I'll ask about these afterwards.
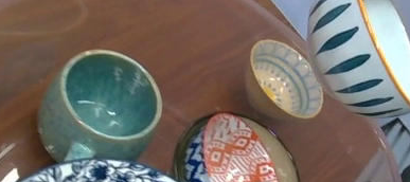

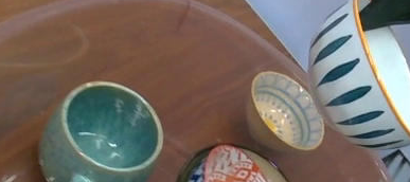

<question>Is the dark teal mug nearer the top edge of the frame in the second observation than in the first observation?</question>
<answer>no</answer>
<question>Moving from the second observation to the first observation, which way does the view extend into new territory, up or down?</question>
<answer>down</answer>
